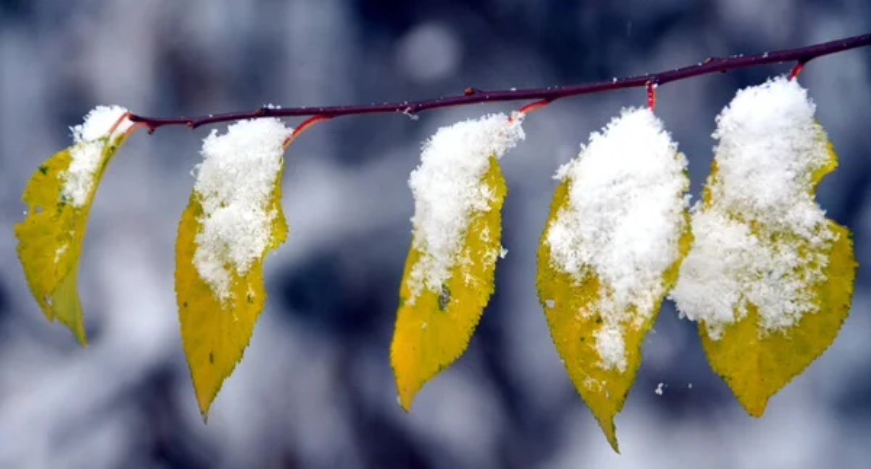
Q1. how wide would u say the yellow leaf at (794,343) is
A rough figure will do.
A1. That'd be about 30 millimeters.

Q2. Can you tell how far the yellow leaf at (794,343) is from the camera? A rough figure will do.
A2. It's roughly 152 millimeters from the lens.

